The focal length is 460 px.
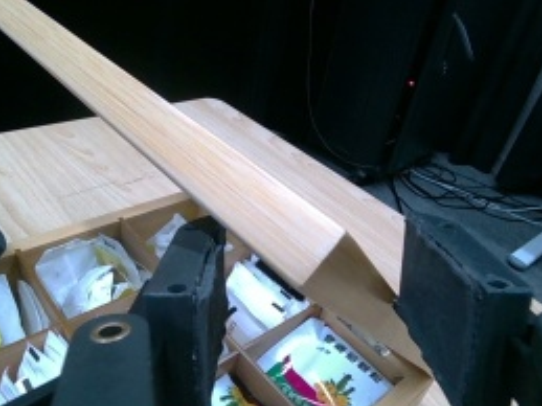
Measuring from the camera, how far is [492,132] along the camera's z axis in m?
2.15

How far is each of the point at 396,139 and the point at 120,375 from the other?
1805 millimetres

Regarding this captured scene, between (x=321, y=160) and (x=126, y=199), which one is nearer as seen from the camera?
(x=126, y=199)

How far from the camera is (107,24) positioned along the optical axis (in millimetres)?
1070

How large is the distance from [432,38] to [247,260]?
58.52 inches

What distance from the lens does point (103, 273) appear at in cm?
28.3

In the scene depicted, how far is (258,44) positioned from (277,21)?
0.10 meters

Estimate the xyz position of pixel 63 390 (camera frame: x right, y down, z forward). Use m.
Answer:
(-0.025, 0.023, 0.054)

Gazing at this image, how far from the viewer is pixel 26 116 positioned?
0.98 metres

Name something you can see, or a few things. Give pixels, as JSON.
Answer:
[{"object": "lid", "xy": [178, 153]}]

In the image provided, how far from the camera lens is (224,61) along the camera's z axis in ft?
4.67

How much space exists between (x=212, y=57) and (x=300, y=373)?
49.25 inches

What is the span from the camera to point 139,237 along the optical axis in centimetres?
31.3

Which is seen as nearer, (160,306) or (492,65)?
(160,306)

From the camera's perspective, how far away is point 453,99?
195.6 cm

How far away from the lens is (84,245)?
1.005ft

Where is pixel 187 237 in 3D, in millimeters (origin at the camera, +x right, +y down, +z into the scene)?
(-17, 7, 91)

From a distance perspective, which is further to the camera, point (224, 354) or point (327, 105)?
point (327, 105)
